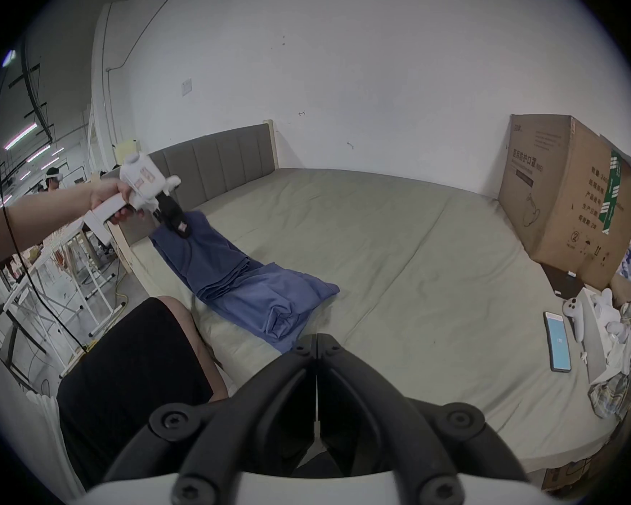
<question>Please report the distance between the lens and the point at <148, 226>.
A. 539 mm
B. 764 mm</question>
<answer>B</answer>
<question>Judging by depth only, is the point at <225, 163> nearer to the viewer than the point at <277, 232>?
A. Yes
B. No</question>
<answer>B</answer>
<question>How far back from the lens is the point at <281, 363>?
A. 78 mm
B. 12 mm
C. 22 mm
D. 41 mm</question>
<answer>A</answer>
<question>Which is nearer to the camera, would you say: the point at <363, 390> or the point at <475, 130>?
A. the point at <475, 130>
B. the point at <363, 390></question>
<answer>B</answer>
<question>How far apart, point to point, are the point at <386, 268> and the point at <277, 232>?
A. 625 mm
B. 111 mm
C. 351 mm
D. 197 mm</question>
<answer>C</answer>
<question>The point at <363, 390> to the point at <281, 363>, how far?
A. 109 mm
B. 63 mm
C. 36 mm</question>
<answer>C</answer>
